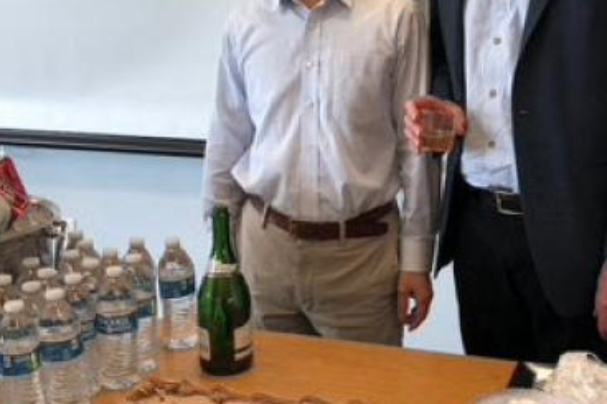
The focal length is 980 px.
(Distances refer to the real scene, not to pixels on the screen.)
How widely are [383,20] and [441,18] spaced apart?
111 millimetres

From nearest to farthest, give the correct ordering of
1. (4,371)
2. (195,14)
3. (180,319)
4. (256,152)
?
1. (4,371)
2. (180,319)
3. (256,152)
4. (195,14)

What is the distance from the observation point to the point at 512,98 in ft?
5.60

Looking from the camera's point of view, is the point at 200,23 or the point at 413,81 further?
the point at 200,23

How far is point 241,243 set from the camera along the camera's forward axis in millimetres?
2003

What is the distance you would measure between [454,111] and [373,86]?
19cm

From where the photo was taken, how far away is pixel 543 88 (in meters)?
1.68

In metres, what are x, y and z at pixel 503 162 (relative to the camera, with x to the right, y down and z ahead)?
(0.37, -0.07, 1.77)

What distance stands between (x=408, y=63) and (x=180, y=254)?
594mm

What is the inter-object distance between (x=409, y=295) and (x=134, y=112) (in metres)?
1.42

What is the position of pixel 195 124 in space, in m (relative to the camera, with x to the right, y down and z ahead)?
(-0.32, -0.23, 2.95)

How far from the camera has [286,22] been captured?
6.23ft

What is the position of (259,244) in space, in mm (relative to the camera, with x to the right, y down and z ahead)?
(-84, 82, 1950)

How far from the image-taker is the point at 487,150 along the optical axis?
1.79 m

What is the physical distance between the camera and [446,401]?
1390mm

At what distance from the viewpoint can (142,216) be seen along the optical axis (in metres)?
3.14

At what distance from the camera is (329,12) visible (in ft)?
6.15

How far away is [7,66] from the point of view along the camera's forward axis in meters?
3.16

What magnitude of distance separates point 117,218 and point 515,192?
5.62 feet

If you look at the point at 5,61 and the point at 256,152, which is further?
the point at 5,61

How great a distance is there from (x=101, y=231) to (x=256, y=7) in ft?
4.78

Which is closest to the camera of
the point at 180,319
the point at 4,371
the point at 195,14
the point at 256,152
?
the point at 4,371
